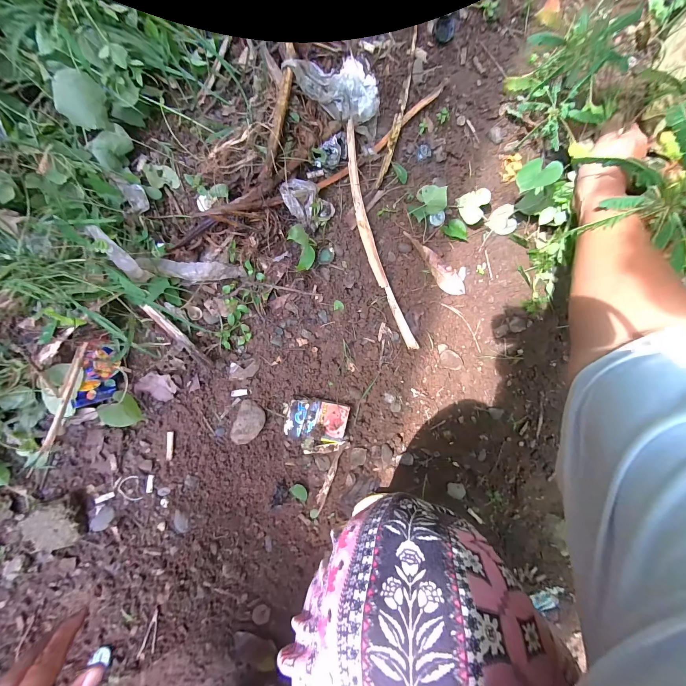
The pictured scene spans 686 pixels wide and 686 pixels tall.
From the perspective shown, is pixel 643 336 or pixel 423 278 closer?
pixel 643 336

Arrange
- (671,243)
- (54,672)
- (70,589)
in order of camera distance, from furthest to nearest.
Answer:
(70,589) > (671,243) > (54,672)

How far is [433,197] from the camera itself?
417 mm

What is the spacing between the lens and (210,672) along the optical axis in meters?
0.467

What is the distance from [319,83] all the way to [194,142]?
191 mm

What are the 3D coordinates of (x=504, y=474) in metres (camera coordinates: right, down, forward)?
(0.277, 0.227, 0.521)

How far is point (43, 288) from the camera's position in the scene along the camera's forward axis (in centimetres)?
33.6

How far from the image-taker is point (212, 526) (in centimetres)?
45.2

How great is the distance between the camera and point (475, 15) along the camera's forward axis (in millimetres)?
455

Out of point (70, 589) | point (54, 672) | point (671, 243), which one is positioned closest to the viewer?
point (54, 672)

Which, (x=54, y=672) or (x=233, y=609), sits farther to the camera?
(x=233, y=609)

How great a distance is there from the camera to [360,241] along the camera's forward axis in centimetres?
46.5

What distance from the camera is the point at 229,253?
42.6 cm

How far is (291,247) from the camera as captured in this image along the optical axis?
0.447 m

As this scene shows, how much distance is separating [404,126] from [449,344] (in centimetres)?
34.2

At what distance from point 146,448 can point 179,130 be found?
0.451 metres

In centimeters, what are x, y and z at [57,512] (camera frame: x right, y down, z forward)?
(-37.1, 22.1, 39.3)

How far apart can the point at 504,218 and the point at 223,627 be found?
2.519 ft

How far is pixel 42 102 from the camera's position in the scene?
14.33 inches

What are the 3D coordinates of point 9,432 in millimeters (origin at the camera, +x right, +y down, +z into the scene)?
(-445, 119, 403)

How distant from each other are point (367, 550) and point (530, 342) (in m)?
0.467

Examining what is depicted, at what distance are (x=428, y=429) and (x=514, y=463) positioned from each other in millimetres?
171
